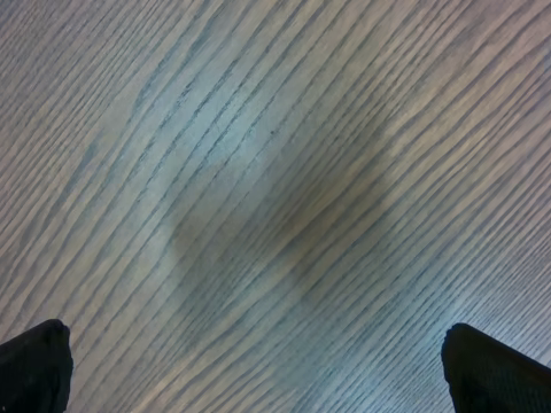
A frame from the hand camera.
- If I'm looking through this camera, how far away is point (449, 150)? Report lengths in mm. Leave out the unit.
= 212
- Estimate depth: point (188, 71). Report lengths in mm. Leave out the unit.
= 206
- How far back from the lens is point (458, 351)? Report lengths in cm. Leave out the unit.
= 9
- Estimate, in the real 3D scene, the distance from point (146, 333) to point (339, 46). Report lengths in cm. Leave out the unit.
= 20
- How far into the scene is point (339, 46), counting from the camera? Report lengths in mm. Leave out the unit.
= 205
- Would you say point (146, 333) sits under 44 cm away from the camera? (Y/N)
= Y.
